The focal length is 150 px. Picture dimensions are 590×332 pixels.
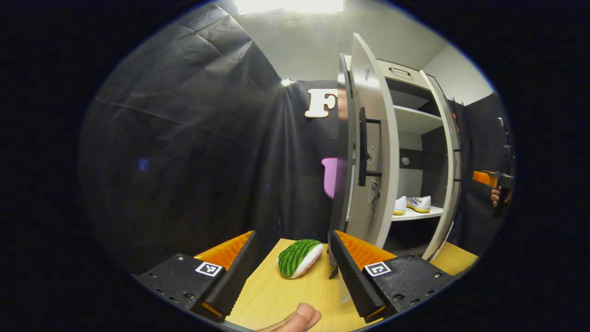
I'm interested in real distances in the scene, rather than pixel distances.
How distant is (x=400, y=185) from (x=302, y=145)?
659 mm

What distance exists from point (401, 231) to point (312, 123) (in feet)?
3.04

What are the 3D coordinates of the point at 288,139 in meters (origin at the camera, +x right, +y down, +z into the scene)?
(-0.046, -0.204, 0.977)

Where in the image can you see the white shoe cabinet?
[415, 122]

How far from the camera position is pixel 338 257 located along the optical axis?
0.10 meters

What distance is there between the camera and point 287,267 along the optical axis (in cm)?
42.8

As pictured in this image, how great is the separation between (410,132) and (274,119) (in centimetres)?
84.5

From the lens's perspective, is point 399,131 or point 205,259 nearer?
point 205,259

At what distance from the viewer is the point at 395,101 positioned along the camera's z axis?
1.889 ft

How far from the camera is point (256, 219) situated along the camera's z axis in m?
0.83

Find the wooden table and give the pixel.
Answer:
(258, 299)

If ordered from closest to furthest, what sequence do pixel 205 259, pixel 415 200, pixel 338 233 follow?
pixel 205 259
pixel 338 233
pixel 415 200

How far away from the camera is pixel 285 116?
38.48 inches

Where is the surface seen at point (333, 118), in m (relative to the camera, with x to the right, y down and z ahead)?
(0.249, -0.353, 0.897)

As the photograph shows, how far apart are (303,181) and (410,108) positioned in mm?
856

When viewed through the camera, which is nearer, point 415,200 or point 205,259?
point 205,259

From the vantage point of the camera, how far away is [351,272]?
0.07 m

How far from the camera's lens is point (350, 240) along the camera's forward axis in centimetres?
11.9

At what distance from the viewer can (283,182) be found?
98.2 cm
